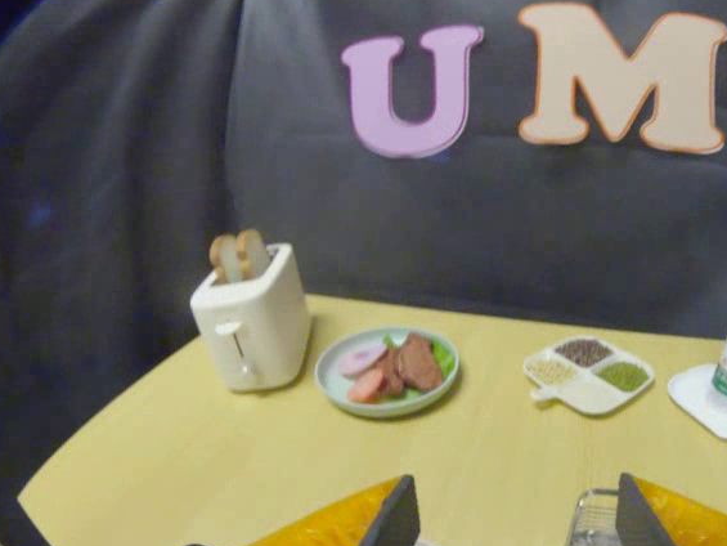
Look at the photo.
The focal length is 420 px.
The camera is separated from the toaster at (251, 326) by 56.4 cm.
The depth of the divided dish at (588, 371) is 49.1 cm.
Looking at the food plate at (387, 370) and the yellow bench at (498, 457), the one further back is the food plate.
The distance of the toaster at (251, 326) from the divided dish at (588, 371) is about 46.6 cm.
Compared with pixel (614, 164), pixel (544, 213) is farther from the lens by 9.0 cm.
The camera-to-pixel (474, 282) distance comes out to 75.3 cm.
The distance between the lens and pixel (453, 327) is 70.3 cm.
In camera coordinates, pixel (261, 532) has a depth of 35.9 cm.
